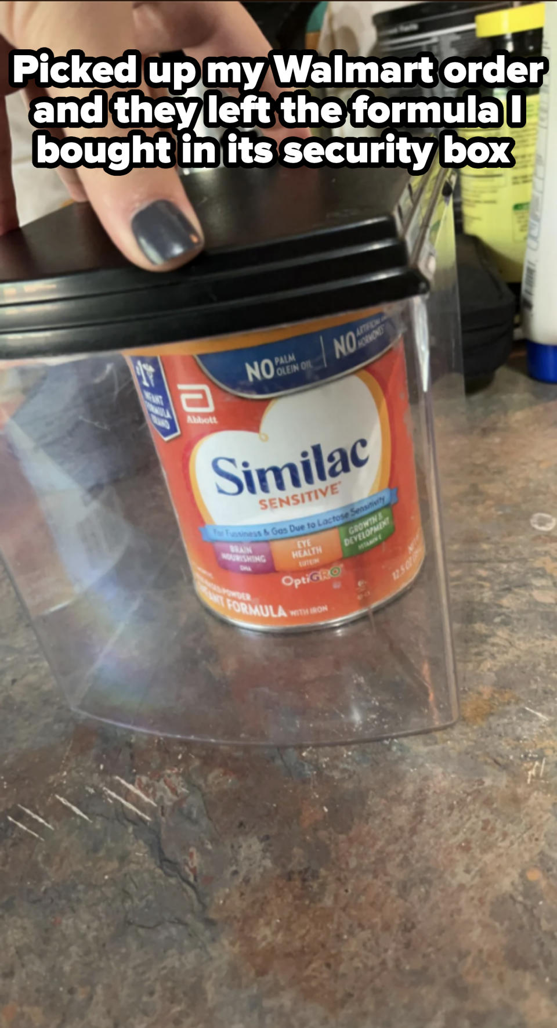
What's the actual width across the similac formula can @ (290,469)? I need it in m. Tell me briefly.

A grasp on the similac formula can @ (290,469) requires a jaw opening of about 0.092 m.

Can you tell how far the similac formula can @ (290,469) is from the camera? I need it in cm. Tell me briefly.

The camera sees the similac formula can @ (290,469) at a depth of 34.6 cm.

